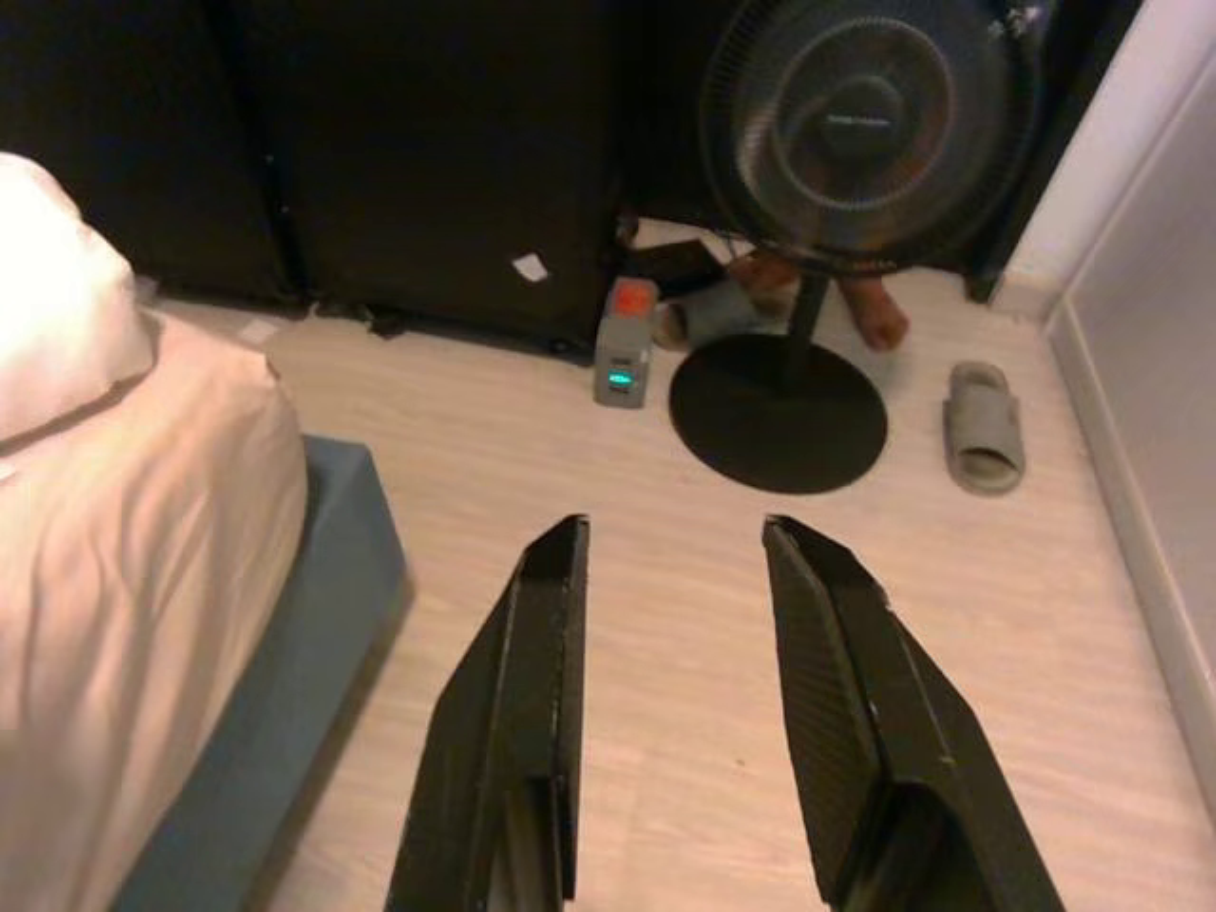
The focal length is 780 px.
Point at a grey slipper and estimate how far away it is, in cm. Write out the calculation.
Pixel: (985, 455)
Opposite edges: (944, 433), (1020, 424)
Size in the image = √((1020 − 944)² + (433 − 424)²) = 77 px
Physical size ≈ 10.3 cm
Distance = focal length × physical size ÷ size in the image = 780 × 10.3 ÷ 77 = 104.3 cm
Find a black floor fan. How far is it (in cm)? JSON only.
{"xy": [867, 124], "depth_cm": 80.9}
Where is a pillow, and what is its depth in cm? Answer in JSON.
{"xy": [73, 333], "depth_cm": 43.5}
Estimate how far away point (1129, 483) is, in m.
1.023
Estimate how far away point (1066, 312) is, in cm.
126.8
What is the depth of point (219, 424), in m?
0.490
